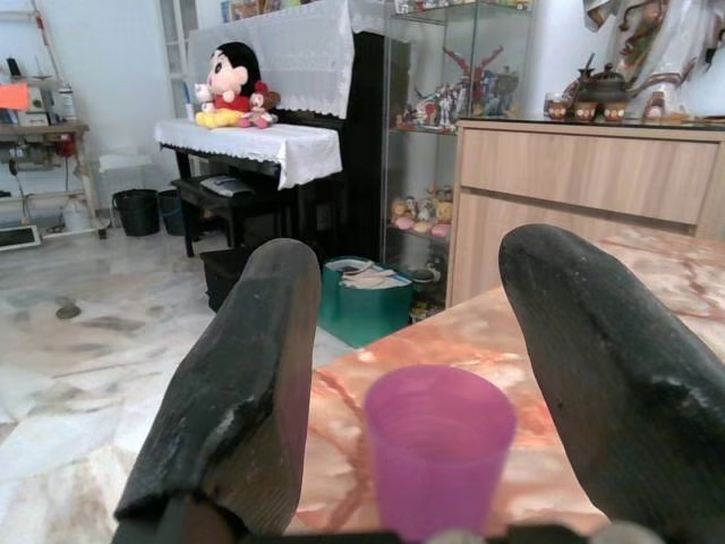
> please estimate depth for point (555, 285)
8.0 cm
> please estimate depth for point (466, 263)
126.8 cm
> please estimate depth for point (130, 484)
6.8 cm
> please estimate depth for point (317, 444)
30.2 cm
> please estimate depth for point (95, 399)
146.6 cm
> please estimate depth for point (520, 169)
107.8 cm
